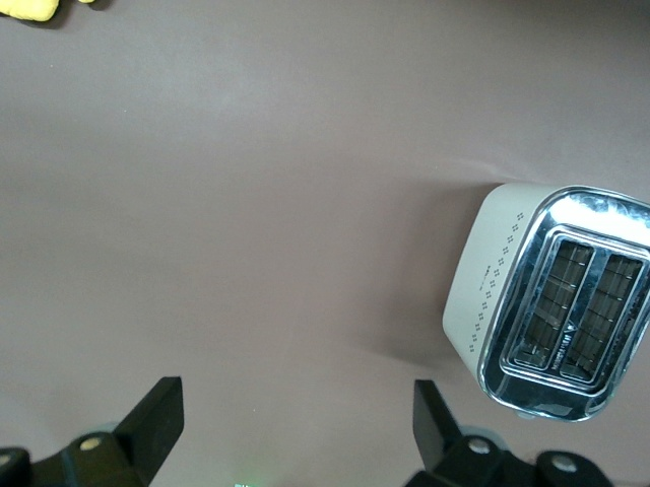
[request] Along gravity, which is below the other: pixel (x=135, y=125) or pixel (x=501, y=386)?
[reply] pixel (x=135, y=125)
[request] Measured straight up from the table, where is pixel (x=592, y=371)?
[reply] 17.4 centimetres
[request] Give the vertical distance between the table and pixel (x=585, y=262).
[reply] 17.4 centimetres
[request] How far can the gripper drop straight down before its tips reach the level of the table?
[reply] 42.2 centimetres
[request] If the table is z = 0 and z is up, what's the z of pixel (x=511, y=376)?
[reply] 17.8 centimetres
